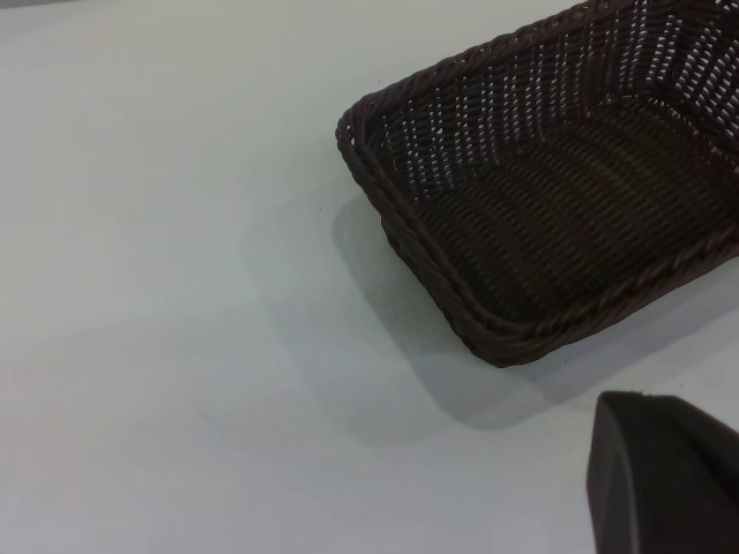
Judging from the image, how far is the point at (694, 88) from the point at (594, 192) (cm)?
Around 11.5cm
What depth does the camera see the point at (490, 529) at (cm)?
Around 40.4cm
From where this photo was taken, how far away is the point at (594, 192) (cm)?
Around 51.1cm
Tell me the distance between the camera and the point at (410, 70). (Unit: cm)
Around 63.0cm
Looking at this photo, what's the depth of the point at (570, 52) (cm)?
Around 51.3cm
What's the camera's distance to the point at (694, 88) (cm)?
Around 53.2cm
